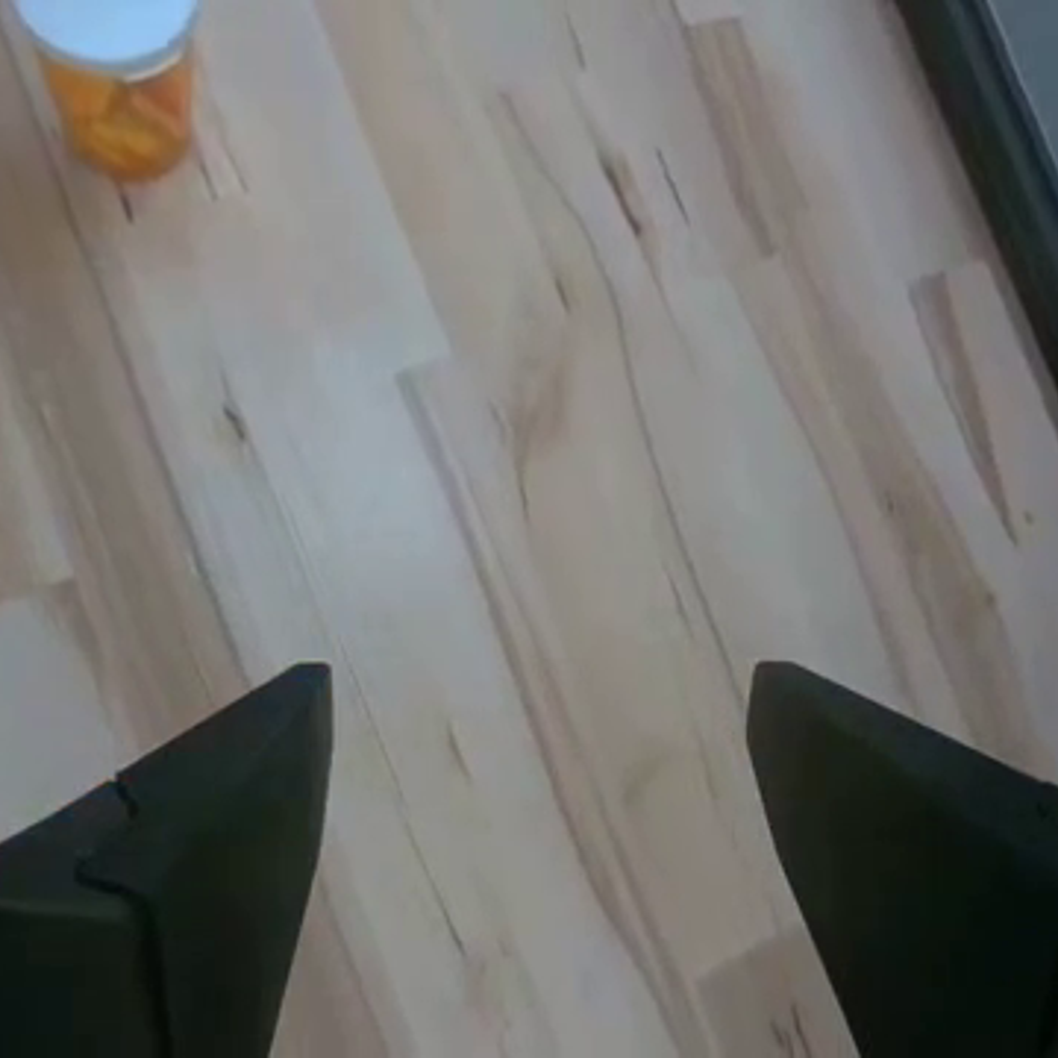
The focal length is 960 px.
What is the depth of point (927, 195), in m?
0.36
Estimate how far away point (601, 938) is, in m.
0.29
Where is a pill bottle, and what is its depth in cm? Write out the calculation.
Position in the image: (113, 42)
Endpoints: (48, 91), (189, 91)
Span in pixels = 189 - 48 = 141 px
Physical span ≈ 3.7 cm
Distance from the camera = focal length · physical span / span in pixels = 960 · 3.7 / 141 = 25.2 cm
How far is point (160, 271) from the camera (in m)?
0.29
